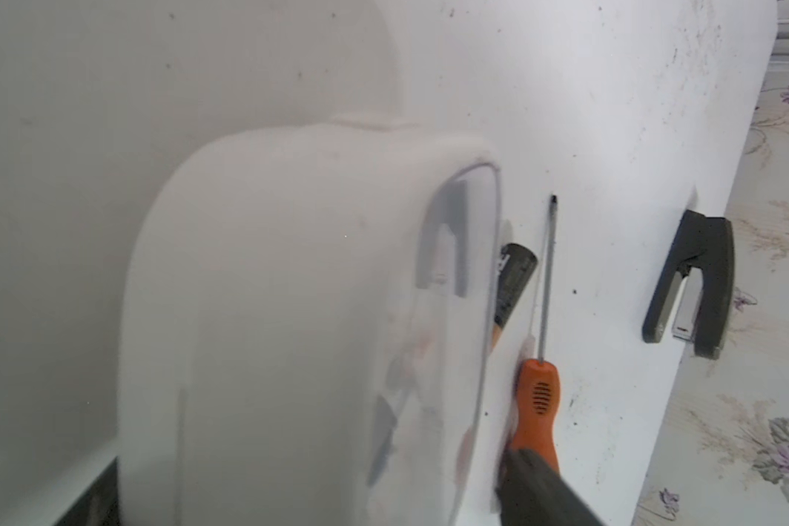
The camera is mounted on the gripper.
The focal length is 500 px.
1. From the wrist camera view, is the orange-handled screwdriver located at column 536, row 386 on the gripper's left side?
no
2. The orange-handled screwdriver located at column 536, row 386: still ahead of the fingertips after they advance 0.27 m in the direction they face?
no
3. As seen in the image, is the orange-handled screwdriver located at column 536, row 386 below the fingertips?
no
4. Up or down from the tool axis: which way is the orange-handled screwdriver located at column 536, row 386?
down
